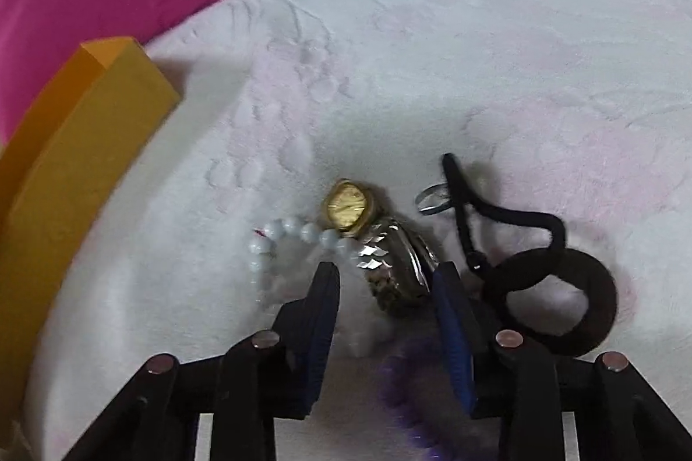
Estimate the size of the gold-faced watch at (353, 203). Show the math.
Real size ≈ 2.1 cm
Opposite edges: (334, 226), (366, 188)
Apparent size = √((366 − 334)² + (226 − 188)²) = 50 px
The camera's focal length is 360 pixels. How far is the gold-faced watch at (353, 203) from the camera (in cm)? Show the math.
Depth = focal length × real size / apparent size = 360 × 2.1 / 50 = 15.1 cm
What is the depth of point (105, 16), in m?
0.301
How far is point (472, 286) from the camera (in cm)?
12.2
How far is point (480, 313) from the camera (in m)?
0.086
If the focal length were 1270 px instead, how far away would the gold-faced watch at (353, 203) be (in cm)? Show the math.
Depth = focal length × real size / apparent size = 1270 × 2.1 / 50 = 53.3 cm
